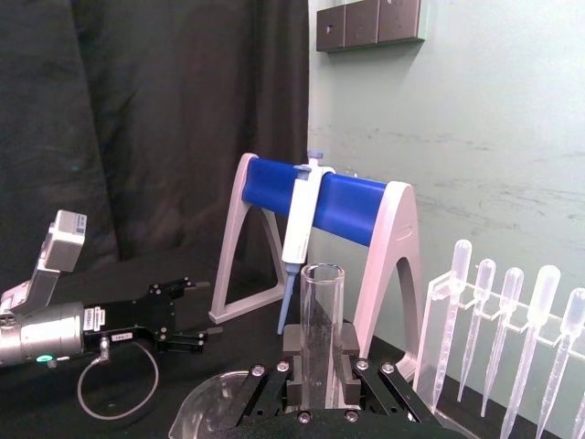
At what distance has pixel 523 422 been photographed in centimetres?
41.1

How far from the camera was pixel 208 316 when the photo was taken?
2.048ft

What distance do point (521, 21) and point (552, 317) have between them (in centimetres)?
53.0

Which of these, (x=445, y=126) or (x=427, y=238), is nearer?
(x=445, y=126)

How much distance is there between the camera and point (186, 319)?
616 millimetres

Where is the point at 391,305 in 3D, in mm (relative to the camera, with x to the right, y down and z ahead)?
(255, 217, 920)

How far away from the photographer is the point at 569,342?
0.923 feet

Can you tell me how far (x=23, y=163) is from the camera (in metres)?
0.656

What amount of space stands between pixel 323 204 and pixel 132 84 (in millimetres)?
550

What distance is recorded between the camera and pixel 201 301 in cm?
67.1

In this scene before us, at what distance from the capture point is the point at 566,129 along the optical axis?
573 mm

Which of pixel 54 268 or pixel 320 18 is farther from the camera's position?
pixel 320 18

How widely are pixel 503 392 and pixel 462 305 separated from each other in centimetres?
57.7

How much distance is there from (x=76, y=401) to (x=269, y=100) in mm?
741

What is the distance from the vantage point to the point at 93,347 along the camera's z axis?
0.395 m

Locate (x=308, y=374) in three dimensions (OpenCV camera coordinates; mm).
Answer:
(6, 61, 141)

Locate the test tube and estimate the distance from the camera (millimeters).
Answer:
(319, 320), 137 millimeters

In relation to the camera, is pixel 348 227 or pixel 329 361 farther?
pixel 348 227
